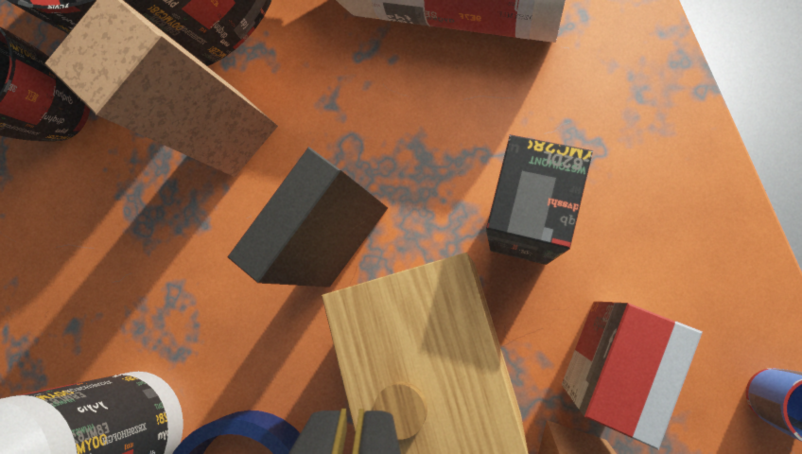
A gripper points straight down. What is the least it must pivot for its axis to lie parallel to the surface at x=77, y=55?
Approximately 90°
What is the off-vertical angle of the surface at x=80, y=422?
Approximately 0°
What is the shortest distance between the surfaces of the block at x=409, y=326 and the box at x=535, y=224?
Approximately 1.2 centimetres
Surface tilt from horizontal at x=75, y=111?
Approximately 76°
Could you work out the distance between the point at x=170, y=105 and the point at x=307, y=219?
Approximately 9.8 centimetres
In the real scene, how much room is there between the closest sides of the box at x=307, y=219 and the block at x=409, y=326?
Approximately 2.1 centimetres
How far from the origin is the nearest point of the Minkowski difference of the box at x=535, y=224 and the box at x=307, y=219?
Approximately 6.7 centimetres
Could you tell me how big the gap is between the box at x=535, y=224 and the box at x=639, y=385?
Approximately 3.3 centimetres
